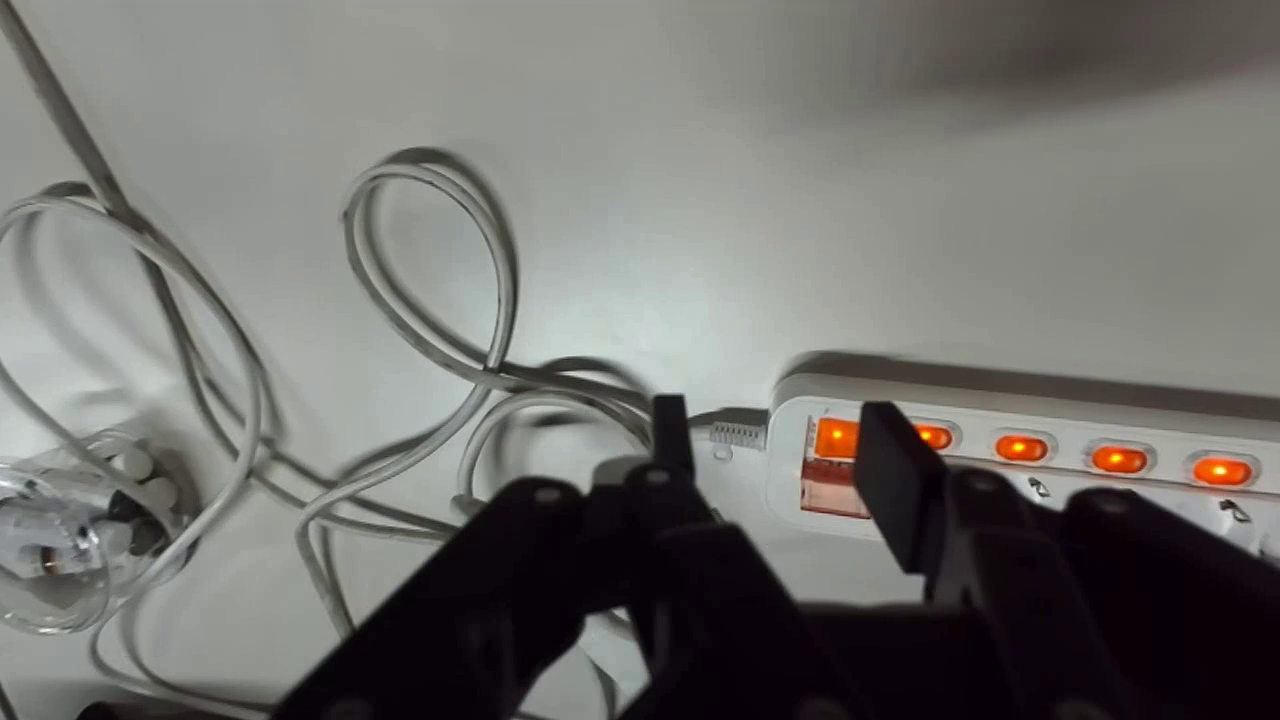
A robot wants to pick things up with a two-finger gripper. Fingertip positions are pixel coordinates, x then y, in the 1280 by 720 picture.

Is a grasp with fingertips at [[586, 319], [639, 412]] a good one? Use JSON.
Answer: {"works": false, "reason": "finger_hits_object"}

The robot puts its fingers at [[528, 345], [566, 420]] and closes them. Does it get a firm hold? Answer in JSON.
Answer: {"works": true}

